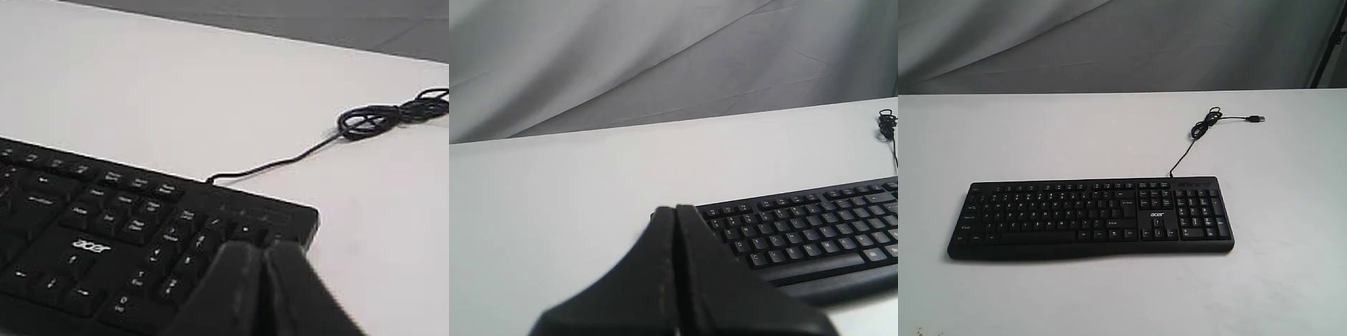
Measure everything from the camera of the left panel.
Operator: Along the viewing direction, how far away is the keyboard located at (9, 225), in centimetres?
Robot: Roughly 41.0 cm from the viewpoint.
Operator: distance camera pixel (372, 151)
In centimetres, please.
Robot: 52.4 cm, roughly.
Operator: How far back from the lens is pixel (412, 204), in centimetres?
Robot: Depth: 46.8 cm.
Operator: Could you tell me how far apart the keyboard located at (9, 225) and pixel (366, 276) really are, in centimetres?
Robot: approx 20.8 cm
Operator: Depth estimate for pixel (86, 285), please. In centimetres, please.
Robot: Roughly 37.1 cm from the viewpoint.
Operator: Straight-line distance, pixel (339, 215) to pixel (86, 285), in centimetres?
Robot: That's roughly 17.2 cm.
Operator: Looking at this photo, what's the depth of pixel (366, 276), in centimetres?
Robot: The camera is 40.9 cm from pixel (366, 276).
